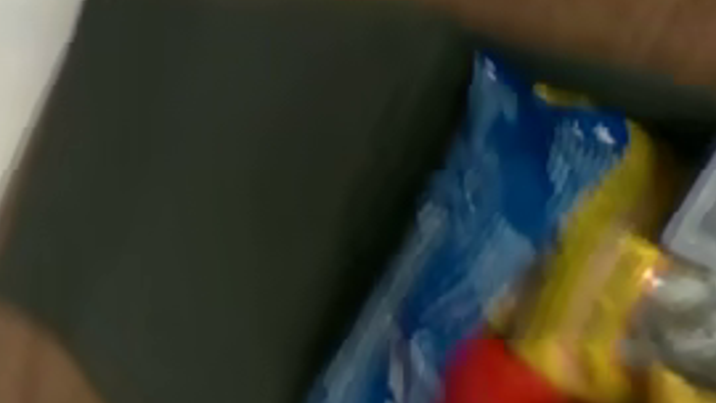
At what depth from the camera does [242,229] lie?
36.6cm

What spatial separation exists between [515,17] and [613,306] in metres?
0.131

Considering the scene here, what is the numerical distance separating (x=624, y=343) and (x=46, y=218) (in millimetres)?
304

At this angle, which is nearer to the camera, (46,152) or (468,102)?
(468,102)

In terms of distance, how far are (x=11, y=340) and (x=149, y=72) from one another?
167mm

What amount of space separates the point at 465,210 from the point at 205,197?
0.465 feet

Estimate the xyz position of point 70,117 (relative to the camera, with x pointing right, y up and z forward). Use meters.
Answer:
(-0.157, 0.047, 0.460)

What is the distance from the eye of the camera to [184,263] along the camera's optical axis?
390 mm

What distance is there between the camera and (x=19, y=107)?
0.478 metres

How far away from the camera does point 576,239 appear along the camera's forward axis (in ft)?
1.000

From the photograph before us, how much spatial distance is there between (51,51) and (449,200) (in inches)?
11.19

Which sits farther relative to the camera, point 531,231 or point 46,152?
point 46,152

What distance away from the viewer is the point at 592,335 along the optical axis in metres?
0.297

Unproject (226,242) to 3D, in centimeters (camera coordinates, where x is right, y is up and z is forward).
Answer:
(-5.7, -1.7, 37.1)

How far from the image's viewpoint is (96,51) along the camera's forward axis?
1.512 ft

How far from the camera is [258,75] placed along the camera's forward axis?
39.0 centimetres

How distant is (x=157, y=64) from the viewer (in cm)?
44.2

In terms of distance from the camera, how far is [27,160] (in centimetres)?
47.1

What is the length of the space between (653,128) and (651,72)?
0.99 inches

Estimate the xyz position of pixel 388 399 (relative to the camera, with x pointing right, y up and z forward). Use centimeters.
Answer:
(1.0, -6.7, 29.4)
